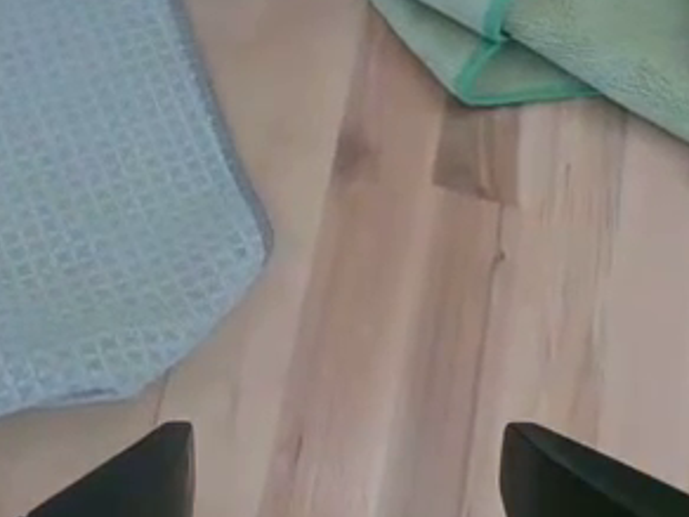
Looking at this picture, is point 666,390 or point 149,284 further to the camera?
point 666,390

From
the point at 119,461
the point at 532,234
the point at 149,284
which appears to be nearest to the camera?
the point at 119,461

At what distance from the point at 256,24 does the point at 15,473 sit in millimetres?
208

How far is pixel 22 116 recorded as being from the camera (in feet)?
0.955

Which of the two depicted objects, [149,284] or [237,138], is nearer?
[149,284]

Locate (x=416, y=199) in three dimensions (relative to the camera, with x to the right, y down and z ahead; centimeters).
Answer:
(2.9, -2.4, 32.9)

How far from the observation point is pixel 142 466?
8.4 cm

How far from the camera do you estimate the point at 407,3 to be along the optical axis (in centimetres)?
34.7

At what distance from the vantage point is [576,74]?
0.360m

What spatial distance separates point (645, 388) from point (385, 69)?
176 mm

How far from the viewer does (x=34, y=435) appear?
0.258 metres

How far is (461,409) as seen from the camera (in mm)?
305

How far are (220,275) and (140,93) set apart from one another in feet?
0.278

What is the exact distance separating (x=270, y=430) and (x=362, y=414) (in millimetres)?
37

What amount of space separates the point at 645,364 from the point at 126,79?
0.810 feet

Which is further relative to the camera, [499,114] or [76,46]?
[499,114]

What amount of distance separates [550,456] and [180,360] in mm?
200

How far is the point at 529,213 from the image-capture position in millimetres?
342

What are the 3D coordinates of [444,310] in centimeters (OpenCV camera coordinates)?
(4.0, 2.2, 31.7)

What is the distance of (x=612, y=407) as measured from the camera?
0.323 metres

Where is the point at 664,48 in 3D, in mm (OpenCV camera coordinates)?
(146, -96, 373)

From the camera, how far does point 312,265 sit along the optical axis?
1.009 feet

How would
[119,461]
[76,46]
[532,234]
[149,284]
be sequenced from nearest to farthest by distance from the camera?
[119,461], [149,284], [76,46], [532,234]
